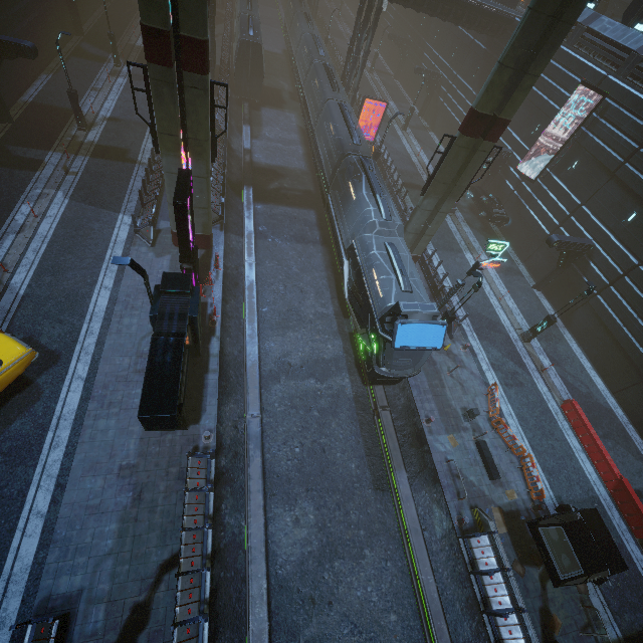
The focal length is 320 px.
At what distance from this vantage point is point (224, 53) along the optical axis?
36750 millimetres

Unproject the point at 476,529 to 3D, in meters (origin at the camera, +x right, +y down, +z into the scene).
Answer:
(6.80, 9.13, 14.09)

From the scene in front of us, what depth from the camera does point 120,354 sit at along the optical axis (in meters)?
14.6

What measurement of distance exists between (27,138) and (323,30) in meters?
51.4

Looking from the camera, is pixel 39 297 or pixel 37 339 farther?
pixel 39 297

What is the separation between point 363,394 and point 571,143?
80.2 feet

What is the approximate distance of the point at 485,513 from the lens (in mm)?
14008

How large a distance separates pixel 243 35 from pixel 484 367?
3726cm

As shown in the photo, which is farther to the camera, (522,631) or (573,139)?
(573,139)

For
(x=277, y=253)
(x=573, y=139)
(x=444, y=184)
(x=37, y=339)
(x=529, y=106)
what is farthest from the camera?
(x=529, y=106)

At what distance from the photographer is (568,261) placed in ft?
76.5

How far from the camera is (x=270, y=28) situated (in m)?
52.2

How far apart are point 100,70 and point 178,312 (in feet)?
101

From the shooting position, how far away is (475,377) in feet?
62.6

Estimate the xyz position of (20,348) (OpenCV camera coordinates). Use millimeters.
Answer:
(-11385, 1007, 12164)

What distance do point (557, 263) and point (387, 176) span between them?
15.6 metres

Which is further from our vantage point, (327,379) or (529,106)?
(529,106)

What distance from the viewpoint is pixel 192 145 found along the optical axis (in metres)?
14.5

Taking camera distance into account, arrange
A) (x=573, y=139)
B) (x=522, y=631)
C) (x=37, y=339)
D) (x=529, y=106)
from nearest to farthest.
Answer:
(x=522, y=631), (x=37, y=339), (x=573, y=139), (x=529, y=106)

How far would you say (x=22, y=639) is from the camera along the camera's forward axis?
9.21 meters

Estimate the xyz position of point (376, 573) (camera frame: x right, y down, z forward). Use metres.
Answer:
(2.24, 10.31, 13.17)

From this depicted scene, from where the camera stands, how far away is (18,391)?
12.8 metres

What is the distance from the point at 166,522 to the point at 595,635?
55.8 feet
